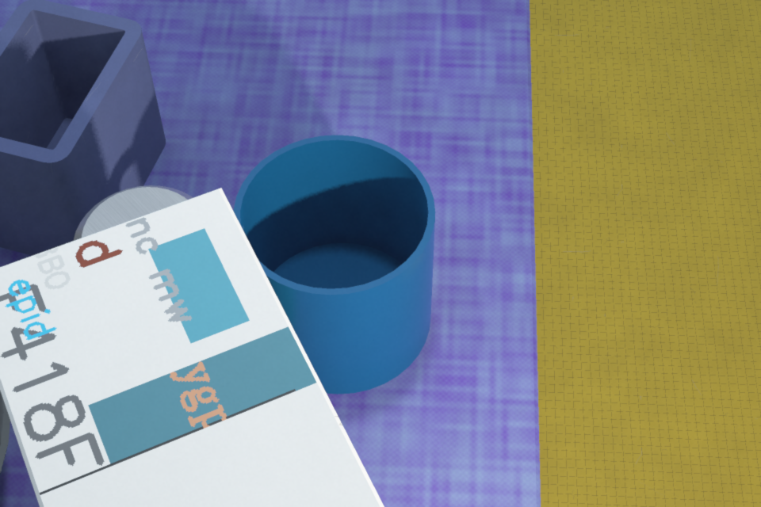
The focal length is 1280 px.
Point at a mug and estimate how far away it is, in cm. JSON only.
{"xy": [342, 242], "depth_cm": 63.5}
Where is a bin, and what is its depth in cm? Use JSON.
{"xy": [46, 103], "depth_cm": 66.3}
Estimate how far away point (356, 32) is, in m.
0.728
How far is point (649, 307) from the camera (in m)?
1.561
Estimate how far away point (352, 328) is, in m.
0.546
